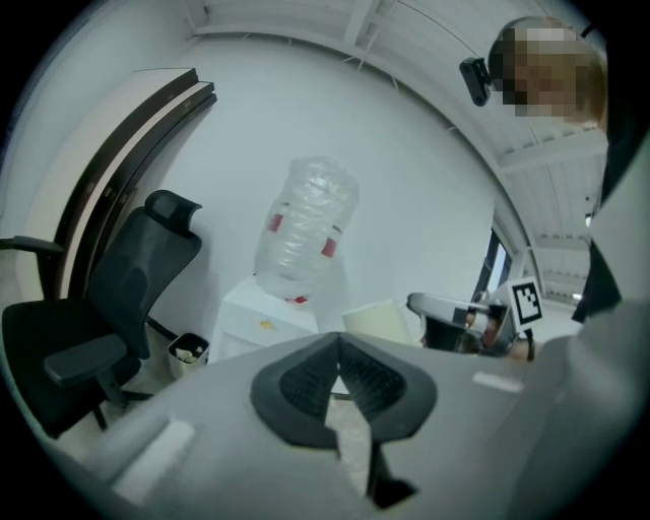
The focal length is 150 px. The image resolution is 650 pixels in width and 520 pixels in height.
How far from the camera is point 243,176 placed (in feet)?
2.38

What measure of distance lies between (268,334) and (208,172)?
93.4 cm

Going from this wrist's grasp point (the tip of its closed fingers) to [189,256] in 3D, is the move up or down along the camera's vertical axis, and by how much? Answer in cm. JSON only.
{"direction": "up", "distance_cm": 6.7}

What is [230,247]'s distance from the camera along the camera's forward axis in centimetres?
75.5

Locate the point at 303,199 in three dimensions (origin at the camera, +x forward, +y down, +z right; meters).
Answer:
(0.429, -0.178, -0.078)

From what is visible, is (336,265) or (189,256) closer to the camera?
(189,256)

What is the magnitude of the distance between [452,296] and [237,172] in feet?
6.16

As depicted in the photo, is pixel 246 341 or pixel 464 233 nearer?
pixel 246 341

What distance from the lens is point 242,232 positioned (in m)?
0.76

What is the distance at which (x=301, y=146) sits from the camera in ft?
2.55

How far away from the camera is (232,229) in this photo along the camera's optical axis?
747 mm

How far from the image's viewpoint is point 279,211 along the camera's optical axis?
0.44 metres

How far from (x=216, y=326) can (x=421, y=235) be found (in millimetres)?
1238

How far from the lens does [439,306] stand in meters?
0.17

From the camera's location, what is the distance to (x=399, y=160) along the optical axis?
0.92m

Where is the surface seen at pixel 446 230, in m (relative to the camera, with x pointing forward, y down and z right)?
(1.061, -0.245, 0.952)

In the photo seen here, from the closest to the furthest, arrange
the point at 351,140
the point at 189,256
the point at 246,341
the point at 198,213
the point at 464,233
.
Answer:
the point at 246,341 < the point at 189,256 < the point at 198,213 < the point at 351,140 < the point at 464,233

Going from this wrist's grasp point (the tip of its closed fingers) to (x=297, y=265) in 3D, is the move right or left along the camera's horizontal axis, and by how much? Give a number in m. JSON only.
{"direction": "left", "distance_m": 0.105}

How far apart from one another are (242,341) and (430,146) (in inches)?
67.72

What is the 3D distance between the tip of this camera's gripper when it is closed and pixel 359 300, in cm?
86.8

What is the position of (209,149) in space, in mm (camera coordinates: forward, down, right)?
(654, -659, -714)

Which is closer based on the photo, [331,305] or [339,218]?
[339,218]

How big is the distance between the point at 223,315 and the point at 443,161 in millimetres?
1749

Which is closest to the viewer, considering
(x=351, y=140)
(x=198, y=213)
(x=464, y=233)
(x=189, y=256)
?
(x=189, y=256)

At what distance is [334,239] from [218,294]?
762 mm

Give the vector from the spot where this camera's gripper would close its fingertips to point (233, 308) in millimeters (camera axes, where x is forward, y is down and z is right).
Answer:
(251, 77, -267)

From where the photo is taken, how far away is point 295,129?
29.68 inches
